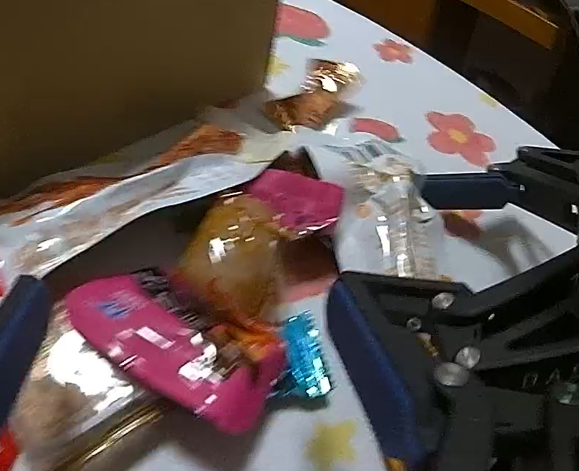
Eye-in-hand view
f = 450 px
i need the depth for the surface at column 529, row 223

24.9 cm

does the surface at column 391, row 23 sit closer to the lens than the surface at column 164, row 259 does

nope

Farther one, the surface at column 529, row 201 or the surface at column 364, row 1?

the surface at column 364, row 1

Has the surface at column 182, row 28 got more than 8.4 cm of space between it and the camera?

yep

Please estimate how far the surface at column 529, row 201 lies from the surface at column 182, row 28.

18.9 cm

